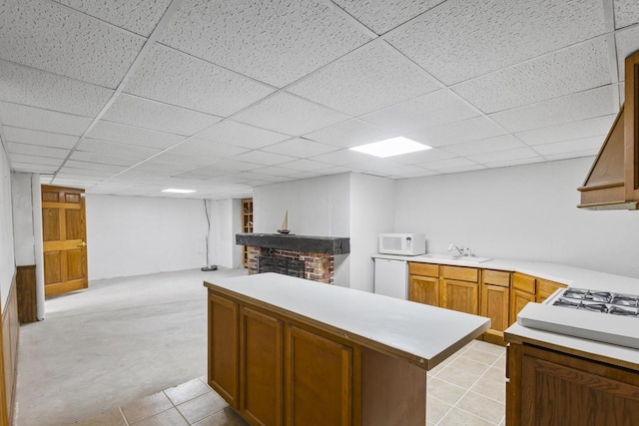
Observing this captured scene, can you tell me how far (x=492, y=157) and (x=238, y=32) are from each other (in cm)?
325

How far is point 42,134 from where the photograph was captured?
2.50 metres

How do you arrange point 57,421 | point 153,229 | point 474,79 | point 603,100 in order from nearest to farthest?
point 474,79 → point 603,100 → point 57,421 → point 153,229

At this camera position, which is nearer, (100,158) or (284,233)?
(100,158)

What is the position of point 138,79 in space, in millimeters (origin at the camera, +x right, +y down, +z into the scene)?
(-907, -669, 1555)

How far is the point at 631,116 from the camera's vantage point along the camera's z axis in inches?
54.0

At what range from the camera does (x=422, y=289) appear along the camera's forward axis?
423cm

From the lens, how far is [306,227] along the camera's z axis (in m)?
5.09

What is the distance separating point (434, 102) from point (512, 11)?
83 centimetres

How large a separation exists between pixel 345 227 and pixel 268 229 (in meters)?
1.91

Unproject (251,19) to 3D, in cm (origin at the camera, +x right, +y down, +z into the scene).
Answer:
(-24, -69, 110)

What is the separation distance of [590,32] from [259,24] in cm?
126

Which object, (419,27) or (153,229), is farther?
(153,229)

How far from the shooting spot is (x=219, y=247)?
9742 millimetres

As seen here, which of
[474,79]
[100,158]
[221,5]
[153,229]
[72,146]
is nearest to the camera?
[221,5]

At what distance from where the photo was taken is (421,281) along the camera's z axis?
13.9ft

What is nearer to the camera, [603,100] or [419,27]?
[419,27]

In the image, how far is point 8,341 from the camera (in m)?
2.46

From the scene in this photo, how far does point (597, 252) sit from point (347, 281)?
294cm

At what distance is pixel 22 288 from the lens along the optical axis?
14.8ft

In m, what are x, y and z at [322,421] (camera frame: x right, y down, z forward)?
(0.02, 1.09, 1.62)

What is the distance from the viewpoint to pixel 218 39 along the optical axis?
122cm

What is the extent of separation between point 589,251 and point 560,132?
1861 mm
